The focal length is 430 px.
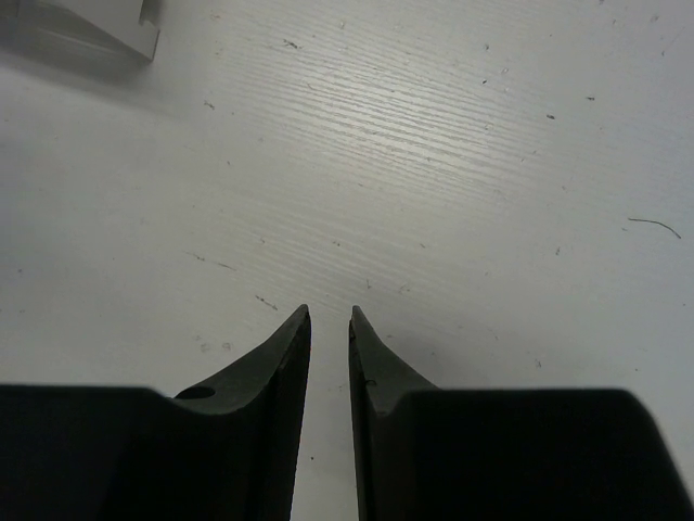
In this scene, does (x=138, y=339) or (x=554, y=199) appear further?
(x=138, y=339)

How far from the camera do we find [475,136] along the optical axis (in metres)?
0.235

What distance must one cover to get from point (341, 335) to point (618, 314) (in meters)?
0.158

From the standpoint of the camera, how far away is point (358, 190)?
249mm

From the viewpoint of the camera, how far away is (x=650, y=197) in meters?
0.225

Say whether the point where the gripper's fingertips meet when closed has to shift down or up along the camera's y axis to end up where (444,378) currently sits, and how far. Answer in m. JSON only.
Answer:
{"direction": "down", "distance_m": 0.050}

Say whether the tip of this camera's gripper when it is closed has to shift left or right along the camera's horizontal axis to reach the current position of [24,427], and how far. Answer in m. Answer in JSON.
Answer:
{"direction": "left", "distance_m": 0.018}

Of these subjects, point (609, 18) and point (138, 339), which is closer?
point (609, 18)

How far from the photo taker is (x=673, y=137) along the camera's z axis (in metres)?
0.220

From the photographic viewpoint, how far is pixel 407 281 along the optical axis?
250mm

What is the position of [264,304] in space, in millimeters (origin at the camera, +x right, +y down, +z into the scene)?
(-52, 23, 266)

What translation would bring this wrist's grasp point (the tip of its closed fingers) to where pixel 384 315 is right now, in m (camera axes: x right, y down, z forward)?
(0.028, 0.012, 0.105)

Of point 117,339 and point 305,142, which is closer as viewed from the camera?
point 305,142

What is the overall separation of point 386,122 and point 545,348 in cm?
15.8

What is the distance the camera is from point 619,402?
0.034 metres

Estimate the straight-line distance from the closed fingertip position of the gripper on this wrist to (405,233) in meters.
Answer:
0.112

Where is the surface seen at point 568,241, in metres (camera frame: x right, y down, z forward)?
(0.122, -0.014, 0.234)

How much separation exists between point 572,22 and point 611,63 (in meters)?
0.030

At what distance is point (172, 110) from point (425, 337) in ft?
0.681

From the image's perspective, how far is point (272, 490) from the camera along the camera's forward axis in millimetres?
67

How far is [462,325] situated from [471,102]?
0.126 m

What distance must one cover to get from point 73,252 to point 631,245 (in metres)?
0.343

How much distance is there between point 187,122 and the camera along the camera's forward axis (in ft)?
0.855

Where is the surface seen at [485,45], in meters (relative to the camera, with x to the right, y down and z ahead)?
(0.075, -0.121, 0.229)

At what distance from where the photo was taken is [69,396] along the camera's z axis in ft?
0.110
